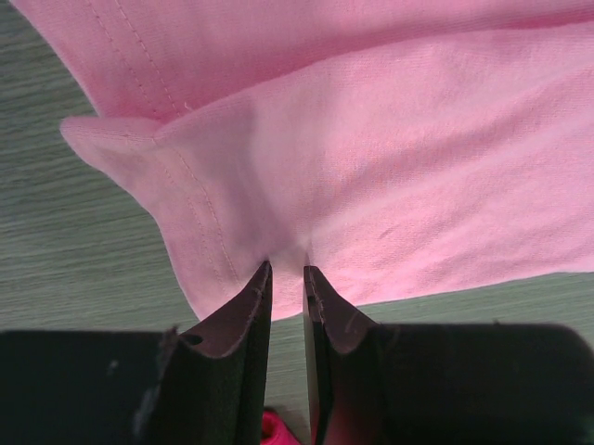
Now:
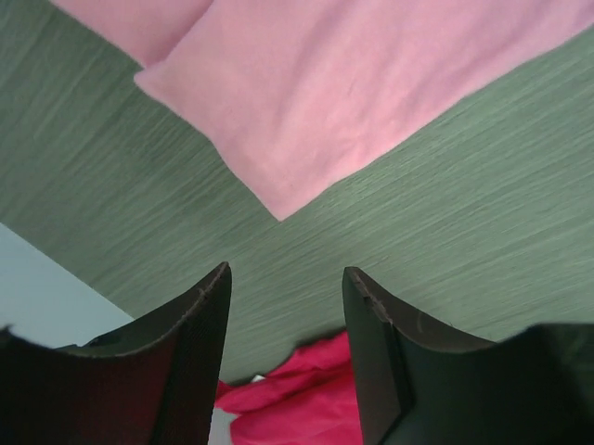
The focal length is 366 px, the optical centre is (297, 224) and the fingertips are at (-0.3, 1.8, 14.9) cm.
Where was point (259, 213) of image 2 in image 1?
[178, 305]
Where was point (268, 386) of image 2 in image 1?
out of view
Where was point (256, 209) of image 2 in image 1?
[176, 300]
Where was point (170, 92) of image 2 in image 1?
[125, 162]
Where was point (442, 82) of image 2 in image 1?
[480, 266]
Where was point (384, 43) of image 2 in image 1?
[454, 206]
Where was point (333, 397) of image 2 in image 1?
out of view
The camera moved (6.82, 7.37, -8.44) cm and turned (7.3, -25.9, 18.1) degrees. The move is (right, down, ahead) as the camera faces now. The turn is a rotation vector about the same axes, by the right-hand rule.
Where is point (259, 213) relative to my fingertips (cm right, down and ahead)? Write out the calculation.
Same point in image 1: (178, 305)
Lens distortion: small
Corrected for the turn = (178, 305) rotated by (-7.3, 25.9, -18.1) degrees = (383, 360)
Parallax in y = 360 − 213 = 147 px
Pixels from centre = 360 − 224 = 136 px
Depth = (focal length × move down − pixels from centre × move ahead) / parallax = (366 × 7.37 − 136 × (-8.44)) / 147 = (2697.42 − (-1147.84)) / 147 = 3845.26 / 147 = 26.2 cm
Right of the camera = (x − centre x) × depth / focal length = (259 − 297) × 26.2 / 366 = -2.7 cm
Down from the camera = (y − centre y) × depth / focal length = (213 − 224) × 26.2 / 366 = -0.8 cm
From the fingertips = (right, down, depth) − fingertips = (-2.7, -0.8, 26.2) − (-0.3, 1.8, 14.9) = (-2.4, -2.6, 11.3) cm
Is that point where the fingertips would close? no
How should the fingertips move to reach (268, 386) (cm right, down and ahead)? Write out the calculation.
Same point in image 1: out of view, so can't triangulate
Estimated depth ≈ 36.1 cm
Right of the camera = (x − centre x) × depth / focal length = (268 − 297) × 36.1 / 366 = -2.9 cm
Down from the camera = (y − centre y) × depth / focal length = (386 − 224) × 36.1 / 366 = 16.0 cm
From the fingertips = (right, down, depth) − fingertips = (-2.9, 16.0, 36.1) − (-0.3, 1.8, 14.9) = (-2.6, 14.2, 21.2) cm
Is that point where the fingertips would close? no
